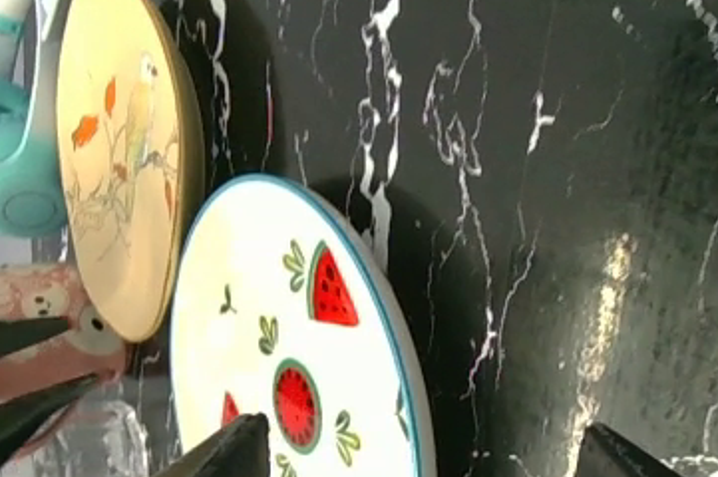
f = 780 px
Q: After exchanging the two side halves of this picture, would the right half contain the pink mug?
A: yes
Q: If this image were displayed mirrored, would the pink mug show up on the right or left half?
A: right
